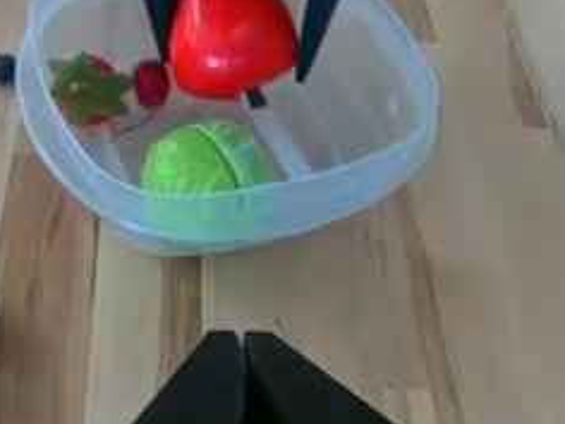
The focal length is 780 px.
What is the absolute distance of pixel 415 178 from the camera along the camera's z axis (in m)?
0.379

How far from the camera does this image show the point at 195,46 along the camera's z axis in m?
0.311

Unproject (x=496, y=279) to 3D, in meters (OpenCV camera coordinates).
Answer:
(0.091, 0.029, 0.348)

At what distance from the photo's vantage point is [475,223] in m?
0.365

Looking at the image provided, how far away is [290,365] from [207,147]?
0.216 metres

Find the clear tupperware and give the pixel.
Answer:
(391, 111)

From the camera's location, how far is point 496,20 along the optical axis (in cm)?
46.9

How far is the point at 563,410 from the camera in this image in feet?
1.021

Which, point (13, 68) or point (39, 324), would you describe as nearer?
point (39, 324)

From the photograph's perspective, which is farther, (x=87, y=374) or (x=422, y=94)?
(x=422, y=94)

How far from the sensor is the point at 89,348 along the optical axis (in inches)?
11.68

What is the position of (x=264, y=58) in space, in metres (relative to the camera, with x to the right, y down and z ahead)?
(-0.008, -0.061, 0.315)

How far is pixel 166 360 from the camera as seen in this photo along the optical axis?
0.298 m

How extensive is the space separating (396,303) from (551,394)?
0.224ft

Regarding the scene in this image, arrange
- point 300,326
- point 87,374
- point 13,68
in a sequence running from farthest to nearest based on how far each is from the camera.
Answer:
point 13,68 > point 300,326 > point 87,374

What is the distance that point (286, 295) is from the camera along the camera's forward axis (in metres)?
0.326

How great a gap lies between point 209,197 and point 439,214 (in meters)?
0.127

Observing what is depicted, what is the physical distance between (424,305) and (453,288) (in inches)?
0.65
